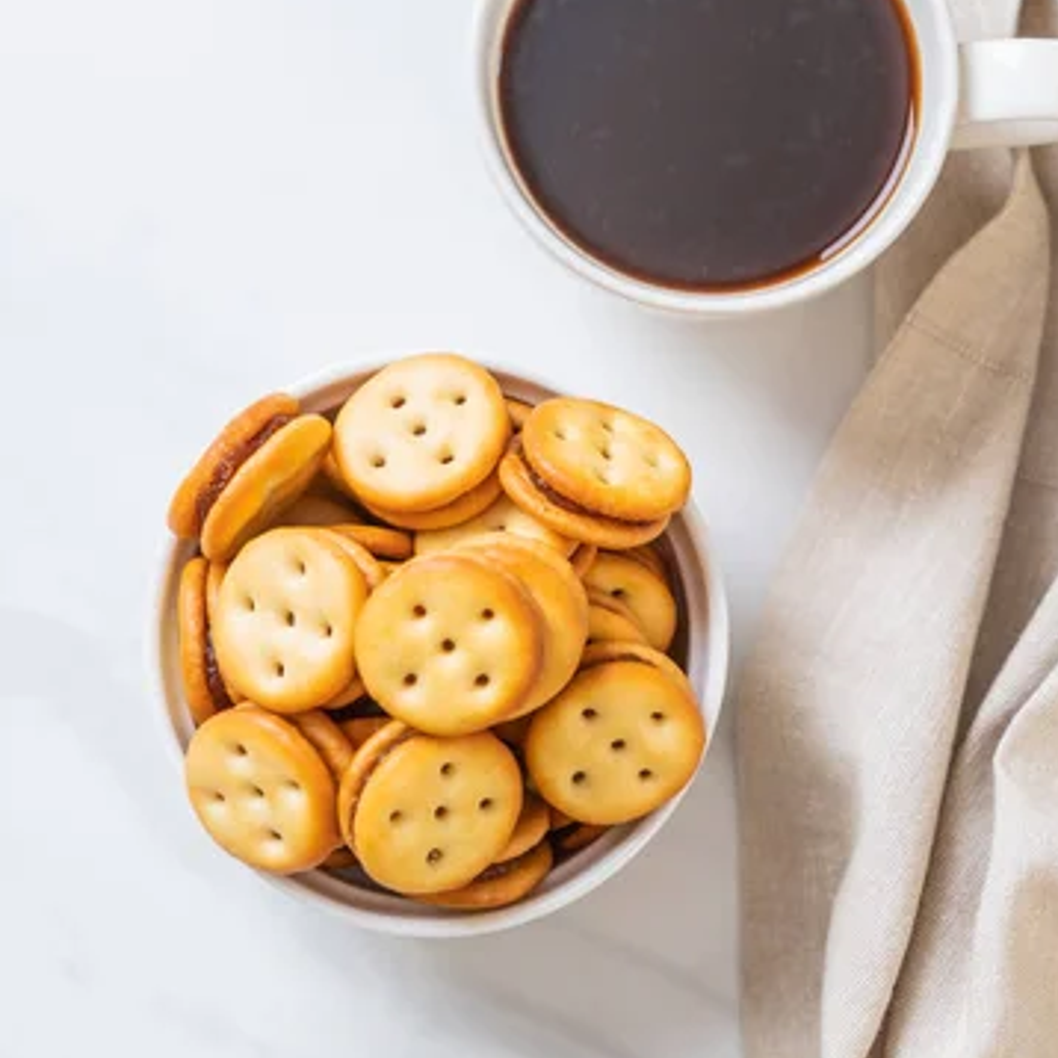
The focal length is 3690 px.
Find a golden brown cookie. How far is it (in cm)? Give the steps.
Position in the image: (450, 642)
Edges: (359, 657), (539, 633)
Size in the image = sqrt((539 - 359)^2 + (657 - 633)^2) = 182 px
Actual size: about 3.3 cm
Distance = focal length * actual size / size in the image = 3690 * 3.3 / 182 = 66.9 cm
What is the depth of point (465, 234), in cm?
76.0
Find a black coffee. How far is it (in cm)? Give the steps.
Position in the image: (707, 84)
Edges: (500, 66), (914, 101)
Size in the image = sqrt((914 - 500)^2 + (101 - 66)^2) = 415 px
Actual size: about 8.1 cm
Distance = focal length * actual size / size in the image = 3690 * 8.1 / 415 = 72.0 cm
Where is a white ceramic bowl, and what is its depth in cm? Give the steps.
Position in the image: (574, 867)
Edges: (172, 737), (722, 695)
Size in the image = sqrt((722 - 172)^2 + (737 - 695)^2) = 552 px
Actual size: about 10.6 cm
Distance = focal length * actual size / size in the image = 3690 * 10.6 / 552 = 70.9 cm
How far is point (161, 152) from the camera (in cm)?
76.0
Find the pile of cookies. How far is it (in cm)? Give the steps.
Position in the image: (429, 633)
Edges: (299, 870), (560, 403)
Size in the image = sqrt((560 - 299)^2 + (870 - 403)^2) = 535 px
Actual size: about 10.0 cm
Distance = focal length * actual size / size in the image = 3690 * 10.0 / 535 = 69.0 cm
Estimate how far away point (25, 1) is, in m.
0.76
